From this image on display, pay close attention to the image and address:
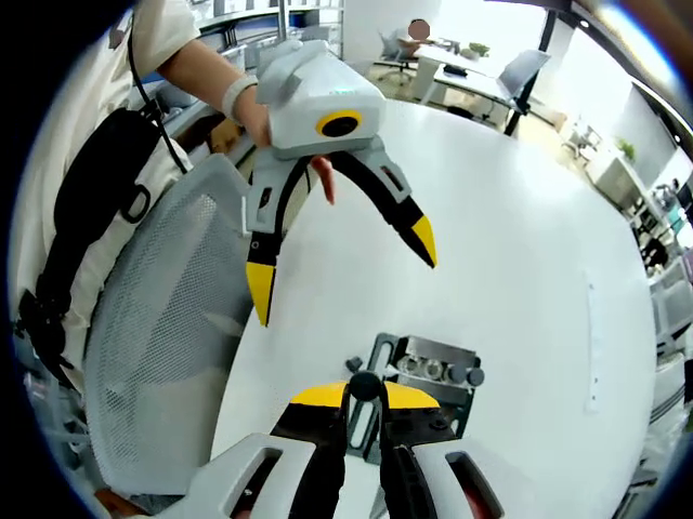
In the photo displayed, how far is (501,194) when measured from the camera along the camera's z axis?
0.390 m

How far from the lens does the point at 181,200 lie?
0.655 feet

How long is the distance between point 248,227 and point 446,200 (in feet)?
1.097

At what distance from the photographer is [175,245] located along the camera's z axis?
0.692ft

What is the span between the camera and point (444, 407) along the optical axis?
20.1 cm

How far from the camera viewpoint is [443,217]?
35.0 cm

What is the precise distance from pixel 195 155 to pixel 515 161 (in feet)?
5.392

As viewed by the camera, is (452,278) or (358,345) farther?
(452,278)

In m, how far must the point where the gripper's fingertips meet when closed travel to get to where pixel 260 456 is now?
0.087

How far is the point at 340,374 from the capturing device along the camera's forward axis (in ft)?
0.814

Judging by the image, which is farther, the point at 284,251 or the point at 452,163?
the point at 452,163

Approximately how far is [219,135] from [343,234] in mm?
1593

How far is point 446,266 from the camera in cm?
31.1

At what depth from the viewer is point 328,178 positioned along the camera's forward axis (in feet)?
0.772

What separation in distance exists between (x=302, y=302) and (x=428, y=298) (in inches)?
6.39

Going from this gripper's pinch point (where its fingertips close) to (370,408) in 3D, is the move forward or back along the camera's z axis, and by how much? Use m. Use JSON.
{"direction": "forward", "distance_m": 0.105}

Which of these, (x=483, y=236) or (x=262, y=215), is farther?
(x=483, y=236)

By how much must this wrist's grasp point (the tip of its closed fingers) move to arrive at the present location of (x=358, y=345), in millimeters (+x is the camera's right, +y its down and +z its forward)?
(-1, 23, 138)

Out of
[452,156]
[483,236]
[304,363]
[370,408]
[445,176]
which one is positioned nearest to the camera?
[370,408]

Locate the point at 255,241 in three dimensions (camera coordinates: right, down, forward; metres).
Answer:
(-0.073, -0.023, 0.152)

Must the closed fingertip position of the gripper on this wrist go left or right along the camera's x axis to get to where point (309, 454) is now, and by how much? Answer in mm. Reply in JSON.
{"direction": "left", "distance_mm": 17}

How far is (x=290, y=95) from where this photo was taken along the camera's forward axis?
0.097 meters

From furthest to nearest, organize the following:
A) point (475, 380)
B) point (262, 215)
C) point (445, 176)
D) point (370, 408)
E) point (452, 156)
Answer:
point (452, 156) > point (445, 176) > point (370, 408) > point (475, 380) > point (262, 215)

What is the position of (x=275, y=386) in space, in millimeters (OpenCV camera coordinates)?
(-96, 134, 238)

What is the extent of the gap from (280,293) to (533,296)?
387 millimetres

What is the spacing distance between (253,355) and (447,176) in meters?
0.446

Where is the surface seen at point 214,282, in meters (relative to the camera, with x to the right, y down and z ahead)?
(-0.191, 0.012, 0.269)
